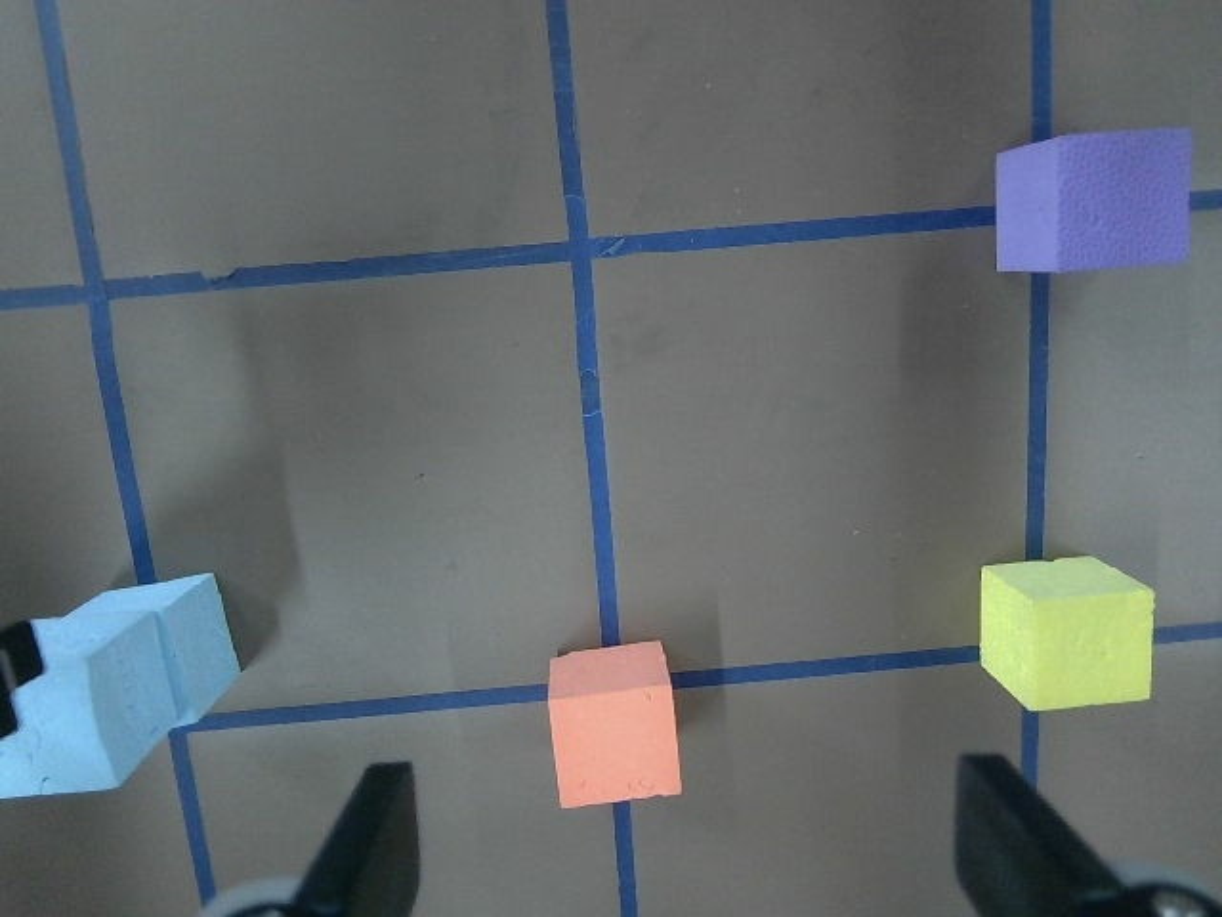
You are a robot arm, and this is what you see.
the orange cube seen at [608, 696] width, estimated - 0.06 m.
the orange cube seen at [608, 696] depth value - 0.43 m.
